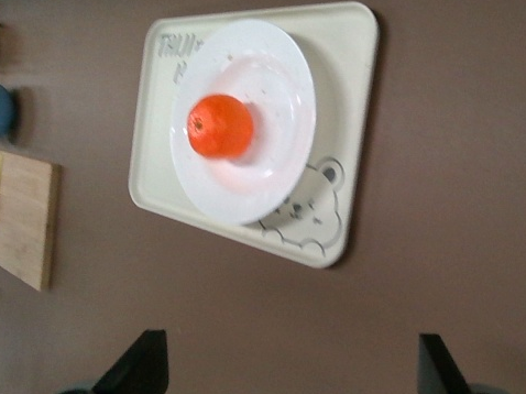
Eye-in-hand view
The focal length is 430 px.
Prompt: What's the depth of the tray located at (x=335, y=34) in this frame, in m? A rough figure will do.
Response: 0.44 m

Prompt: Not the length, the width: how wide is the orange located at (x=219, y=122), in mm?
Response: 70 mm

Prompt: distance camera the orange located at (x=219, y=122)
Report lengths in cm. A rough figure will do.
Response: 45 cm

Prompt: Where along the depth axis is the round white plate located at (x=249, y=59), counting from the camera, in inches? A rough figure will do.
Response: 20 in

